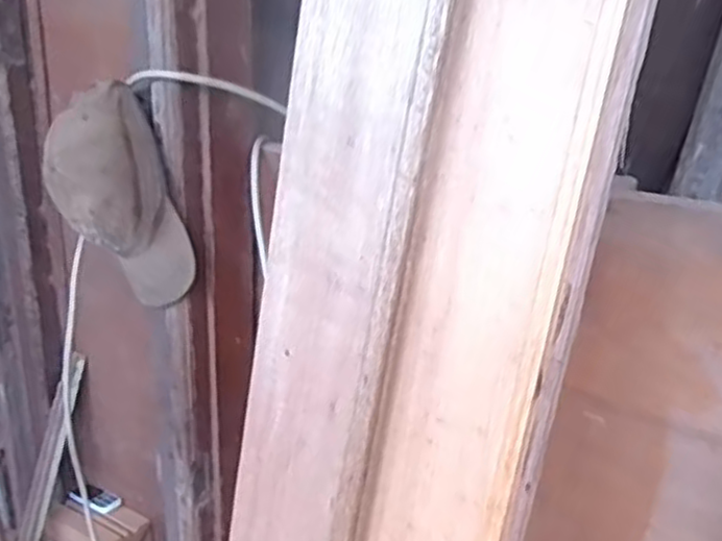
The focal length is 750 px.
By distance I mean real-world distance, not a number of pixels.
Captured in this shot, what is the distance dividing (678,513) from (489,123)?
0.520 meters

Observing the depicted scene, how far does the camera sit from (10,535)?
142.2 centimetres

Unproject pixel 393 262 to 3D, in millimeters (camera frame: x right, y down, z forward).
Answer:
(21, -3, 493)

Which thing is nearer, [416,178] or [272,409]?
[416,178]

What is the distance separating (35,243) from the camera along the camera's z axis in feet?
4.161

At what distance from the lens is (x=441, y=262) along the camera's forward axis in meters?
0.509

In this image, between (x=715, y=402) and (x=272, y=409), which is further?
(x=715, y=402)

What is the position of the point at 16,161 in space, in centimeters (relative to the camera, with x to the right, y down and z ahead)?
(-55.4, -16.8, 122.8)

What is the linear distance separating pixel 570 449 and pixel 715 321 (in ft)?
0.716

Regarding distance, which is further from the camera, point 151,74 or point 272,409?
point 151,74

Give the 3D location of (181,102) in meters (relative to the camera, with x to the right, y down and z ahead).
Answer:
(-0.216, -0.195, 0.931)

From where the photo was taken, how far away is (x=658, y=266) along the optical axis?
2.434 ft

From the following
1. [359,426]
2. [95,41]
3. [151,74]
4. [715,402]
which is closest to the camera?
[359,426]

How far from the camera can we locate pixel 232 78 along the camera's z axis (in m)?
0.985

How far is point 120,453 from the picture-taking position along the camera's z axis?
1.392 metres

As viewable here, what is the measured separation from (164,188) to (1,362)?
25.33 inches

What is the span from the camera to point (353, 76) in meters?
0.497

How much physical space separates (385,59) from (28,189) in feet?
3.104

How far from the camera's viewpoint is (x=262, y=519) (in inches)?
21.83

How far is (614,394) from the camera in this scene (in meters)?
0.805

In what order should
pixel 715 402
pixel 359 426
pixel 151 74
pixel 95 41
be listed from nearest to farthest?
pixel 359 426 < pixel 715 402 < pixel 151 74 < pixel 95 41

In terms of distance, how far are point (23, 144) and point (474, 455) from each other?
100.0 cm

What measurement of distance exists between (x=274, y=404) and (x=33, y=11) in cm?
90.9
